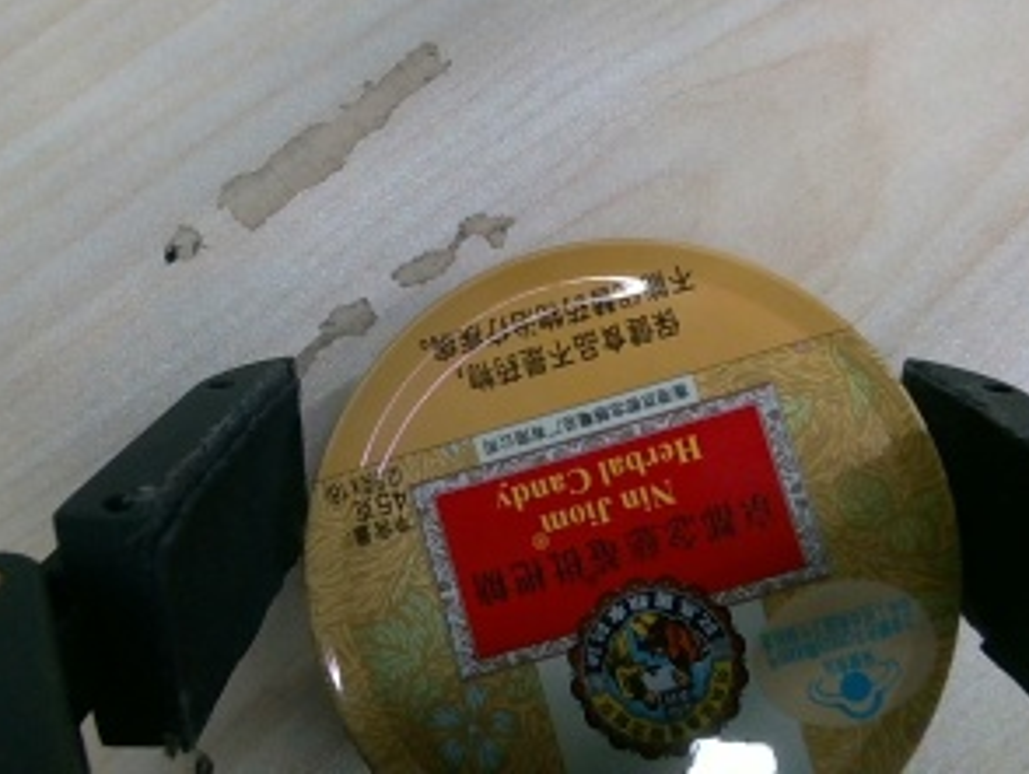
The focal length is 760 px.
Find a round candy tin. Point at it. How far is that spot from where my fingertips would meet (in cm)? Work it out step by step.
Where the fingertips would meet: pixel (593, 404), depth ≈ 11.4 cm
Round candy tin: pixel (635, 579), depth ≈ 8.0 cm
Forward = object depth - fingertip depth = 8.0 - 11.4 = -3.4 cm
Right of the fingertips ≈ 0.2 cm
Down from the fingertips ≈ 1.6 cm
Total distance = √(forward² + right² + down²) = √((-3.4)² + 0.2² + 1.6²) = 3.8 cm
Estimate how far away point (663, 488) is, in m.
0.081
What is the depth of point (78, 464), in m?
0.107
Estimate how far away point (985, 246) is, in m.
0.107
